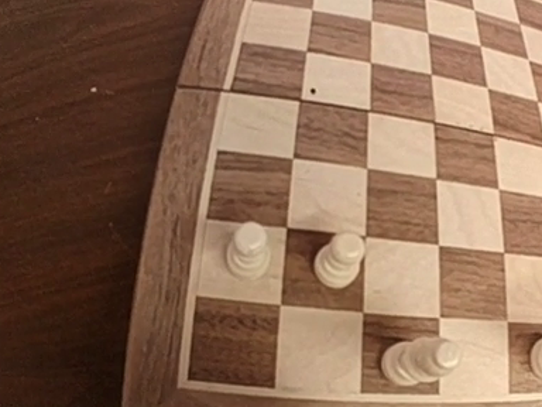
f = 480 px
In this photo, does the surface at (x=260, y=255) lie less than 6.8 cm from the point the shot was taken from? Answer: no
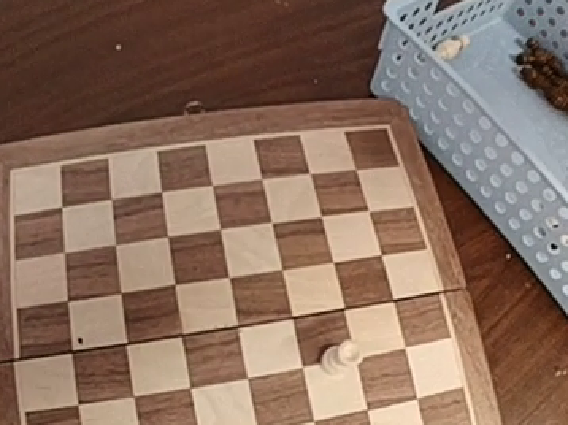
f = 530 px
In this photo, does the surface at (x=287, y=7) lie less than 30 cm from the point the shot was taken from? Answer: no
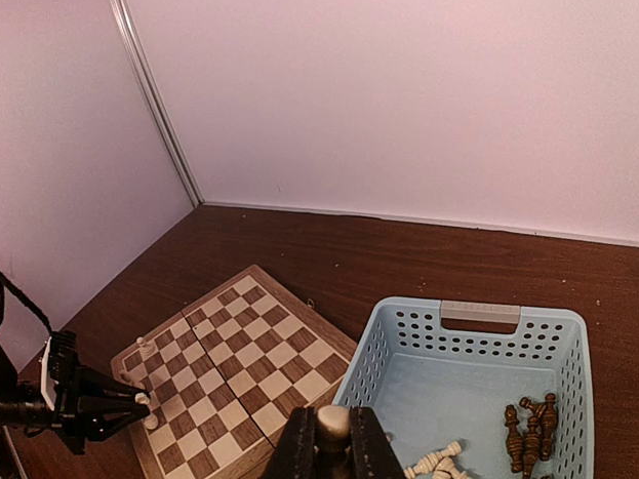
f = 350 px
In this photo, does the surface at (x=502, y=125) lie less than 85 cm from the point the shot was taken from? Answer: yes
